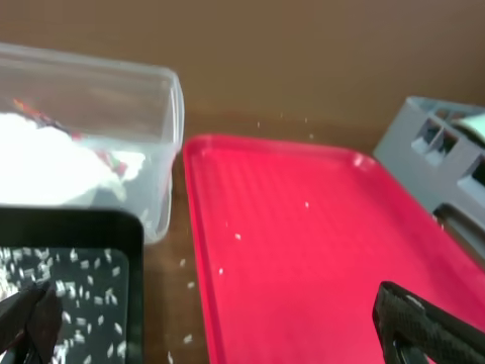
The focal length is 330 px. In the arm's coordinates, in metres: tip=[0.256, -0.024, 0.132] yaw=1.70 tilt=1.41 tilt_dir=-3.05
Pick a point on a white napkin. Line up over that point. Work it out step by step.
White napkin: pixel (35, 161)
Going straight down, the gripper lands: below the image
Gap right in the image ≈ -0.155 m
Gap up in the image ≈ 0.209 m
Image right, in the arm's axes = (cos(yaw), sin(yaw)) = (cos(1.70), sin(1.70)) = (-0.129, 0.992)
Image up, in the arm's axes = (-sin(yaw), cos(yaw)) = (-0.992, -0.129)
Move = gap right × image right + gap up × image up = -0.155 × (-0.129, 0.992) + 0.209 × (-0.992, -0.129) = (-0.187, -0.181) m
Target = tip + move = (0.256, -0.024) + (-0.187, -0.181) = (0.069, -0.205) m
Length of the move = √((-0.187)² + (-0.181)²) = 0.260 m
Lined up before moving (within 0.02 m)? 0.260 ≥ 0.02, so no
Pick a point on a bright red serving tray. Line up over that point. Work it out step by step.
Bright red serving tray: pixel (299, 252)
Going straight down, the gripper lands: below the image
Gap right in the image ≈ 0.111 m
Gap up in the image ≈ 0.167 m
Image right, in the arm's axes = (cos(yaw), sin(yaw)) = (cos(1.70), sin(1.70)) = (-0.129, 0.992)
Image up, in the arm's axes = (-sin(yaw), cos(yaw)) = (-0.992, -0.129)
Move = gap right × image right + gap up × image up = 0.111 × (-0.129, 0.992) + 0.167 × (-0.992, -0.129) = (-0.180, 0.089) m
Target = tip + move = (0.256, -0.024) + (-0.180, 0.089) = (0.076, 0.065) m
Length of the move = √((-0.180)² + 0.089²) = 0.201 m
Lined up before moving (within 0.02 m)? 0.201 ≥ 0.02, so no
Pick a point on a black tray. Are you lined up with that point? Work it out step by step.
Black tray: pixel (112, 228)
Going straight down, the gripper lands: below the image
Gap right in the image ≈ -0.064 m
Gap up in the image ≈ 0.141 m
Image right, in the arm's axes = (cos(yaw), sin(yaw)) = (cos(1.70), sin(1.70)) = (-0.129, 0.992)
Image up, in the arm's axes = (-sin(yaw), cos(yaw)) = (-0.992, -0.129)
Move = gap right × image right + gap up × image up = -0.064 × (-0.129, 0.992) + 0.141 × (-0.992, -0.129) = (-0.132, -0.082) m
Target = tip + move = (0.256, -0.024) + (-0.132, -0.082) = (0.124, -0.106) m
Length of the move = √((-0.132)² + (-0.082)²) = 0.155 m
Lined up (within 0.02 m)? 0.155 ≥ 0.02, so no
